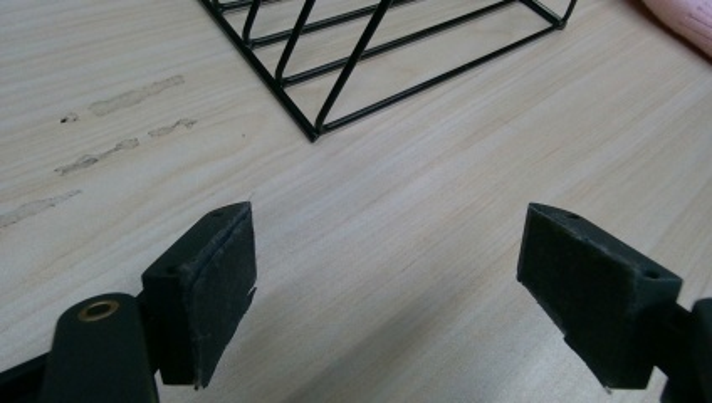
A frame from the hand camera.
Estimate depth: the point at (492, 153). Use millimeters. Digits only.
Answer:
171
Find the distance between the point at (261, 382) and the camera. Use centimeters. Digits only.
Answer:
11.1
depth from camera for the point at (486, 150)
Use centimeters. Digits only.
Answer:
17.2
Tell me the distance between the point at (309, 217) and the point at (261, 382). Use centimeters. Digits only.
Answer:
5.9
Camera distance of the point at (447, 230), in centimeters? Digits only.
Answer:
14.7
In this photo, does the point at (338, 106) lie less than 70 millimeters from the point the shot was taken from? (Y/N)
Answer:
N.
